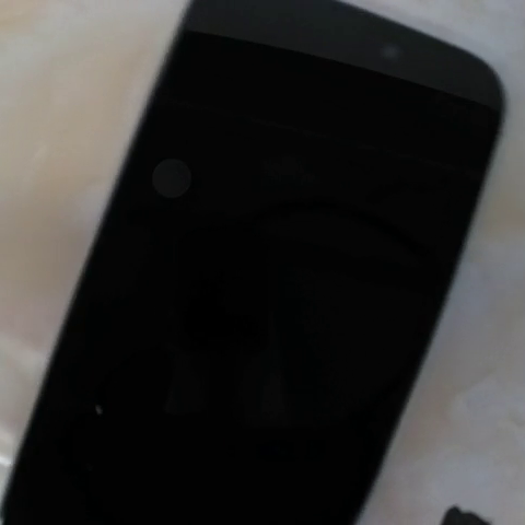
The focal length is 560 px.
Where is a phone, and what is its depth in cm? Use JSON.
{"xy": [257, 305], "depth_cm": 11.2}
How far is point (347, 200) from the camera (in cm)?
11.1
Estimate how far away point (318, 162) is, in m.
0.111
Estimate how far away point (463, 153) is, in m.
0.110
